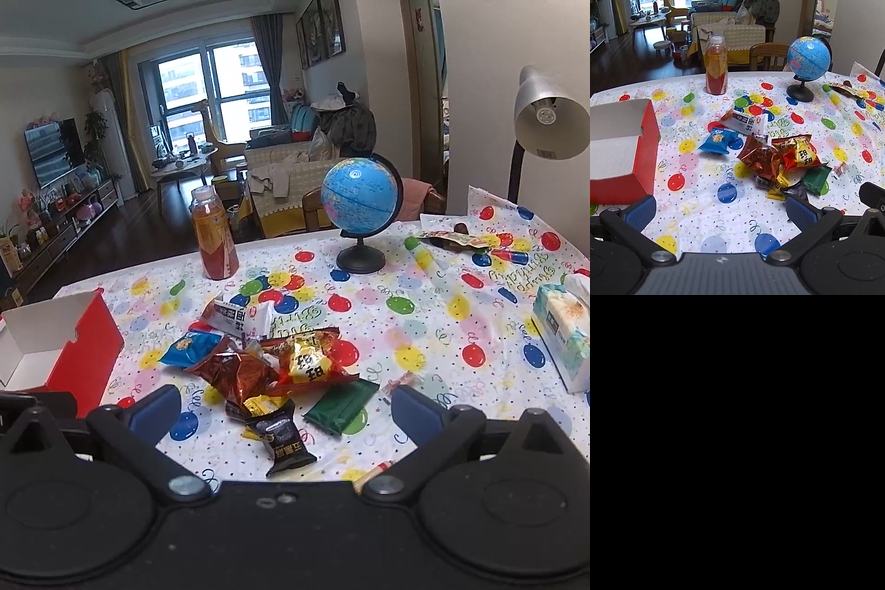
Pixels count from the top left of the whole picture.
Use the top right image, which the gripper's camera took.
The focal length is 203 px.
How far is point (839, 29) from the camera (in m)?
0.945
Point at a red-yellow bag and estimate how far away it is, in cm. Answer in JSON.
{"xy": [800, 154], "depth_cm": 38.9}
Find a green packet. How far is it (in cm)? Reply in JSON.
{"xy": [817, 181], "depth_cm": 39.5}
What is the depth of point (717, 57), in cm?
53.4
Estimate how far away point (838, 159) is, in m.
0.446
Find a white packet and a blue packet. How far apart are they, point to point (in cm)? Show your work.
White packet: at (745, 122), depth ~ 47.8 cm
Blue packet: at (717, 141), depth ~ 43.7 cm
Difference across the image ~ 8.1 cm
Depth difference = 47.8 - 43.7 = 4.1 cm
Total distance = sqrt(difference across the image**2 + depth difference**2) = sqrt(8.1**2 + 4.1**2) = 9.1 cm
